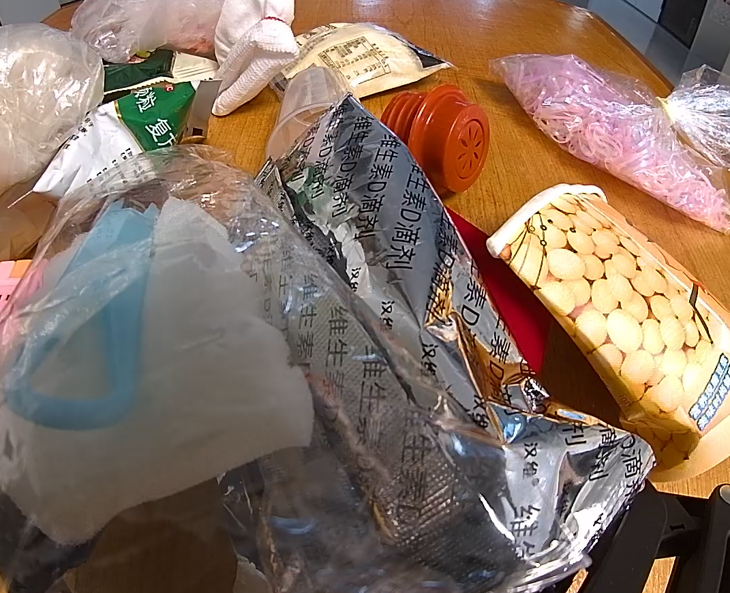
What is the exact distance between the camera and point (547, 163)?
18.0 cm

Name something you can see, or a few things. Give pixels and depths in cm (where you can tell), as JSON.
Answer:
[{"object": "silver foil wrapper", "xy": [393, 254]}, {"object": "green packet", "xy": [140, 118]}, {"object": "red-brown cap", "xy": [444, 138], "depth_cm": 13.3}, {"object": "white glove", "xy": [256, 22]}, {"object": "white mask", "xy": [162, 363]}, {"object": "bean-print paper cup", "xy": [631, 322]}]

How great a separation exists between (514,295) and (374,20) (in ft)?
0.85

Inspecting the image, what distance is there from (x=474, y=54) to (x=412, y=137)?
16.9 centimetres

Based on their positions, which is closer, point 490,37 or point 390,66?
point 390,66

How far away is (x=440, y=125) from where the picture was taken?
0.13 metres

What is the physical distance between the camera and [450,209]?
0.15m

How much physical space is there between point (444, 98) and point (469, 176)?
1.27 inches

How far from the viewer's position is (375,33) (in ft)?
0.67

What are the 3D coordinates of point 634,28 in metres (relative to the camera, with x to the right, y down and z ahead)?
(2.007, -1.860, 2.084)

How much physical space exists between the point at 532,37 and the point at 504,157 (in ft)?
0.66

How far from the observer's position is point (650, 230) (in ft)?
0.53

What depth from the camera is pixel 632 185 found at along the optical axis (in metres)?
0.16

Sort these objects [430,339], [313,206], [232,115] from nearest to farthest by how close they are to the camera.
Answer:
[430,339], [313,206], [232,115]

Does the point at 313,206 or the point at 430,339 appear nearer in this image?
the point at 430,339

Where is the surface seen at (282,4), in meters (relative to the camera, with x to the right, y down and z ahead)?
(-0.035, -0.134, 0.156)

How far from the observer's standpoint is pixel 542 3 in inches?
14.67

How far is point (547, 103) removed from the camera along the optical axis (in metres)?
0.17
